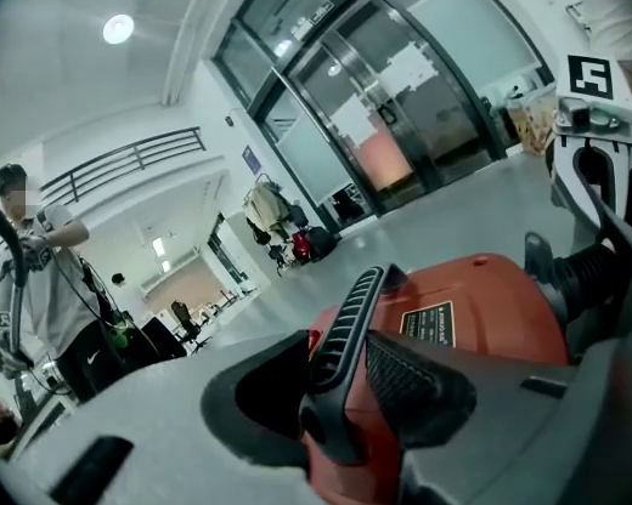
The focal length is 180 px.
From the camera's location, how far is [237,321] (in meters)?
2.60

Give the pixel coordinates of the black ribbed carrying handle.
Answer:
(345, 323)

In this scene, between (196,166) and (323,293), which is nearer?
(323,293)

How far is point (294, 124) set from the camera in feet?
8.11

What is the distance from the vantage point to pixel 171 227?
4350 millimetres

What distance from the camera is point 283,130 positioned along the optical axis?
105.60 inches

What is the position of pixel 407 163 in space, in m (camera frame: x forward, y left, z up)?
(1.918, -1.103, 1.095)

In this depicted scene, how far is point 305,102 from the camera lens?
2134 millimetres

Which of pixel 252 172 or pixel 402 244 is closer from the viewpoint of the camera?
pixel 402 244

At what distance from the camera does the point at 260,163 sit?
2.84 m

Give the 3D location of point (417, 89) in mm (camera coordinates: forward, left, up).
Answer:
(1369, -1050, 1776)

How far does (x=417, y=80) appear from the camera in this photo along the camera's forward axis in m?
1.31

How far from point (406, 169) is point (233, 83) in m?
3.53

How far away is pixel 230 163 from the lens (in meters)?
3.30

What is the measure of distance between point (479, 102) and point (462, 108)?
0.20m

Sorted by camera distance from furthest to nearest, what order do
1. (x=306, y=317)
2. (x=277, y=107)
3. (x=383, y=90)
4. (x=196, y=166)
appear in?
(x=196, y=166), (x=277, y=107), (x=383, y=90), (x=306, y=317)

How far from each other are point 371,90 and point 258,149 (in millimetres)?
1927

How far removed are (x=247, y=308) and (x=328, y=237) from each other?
176.2 cm
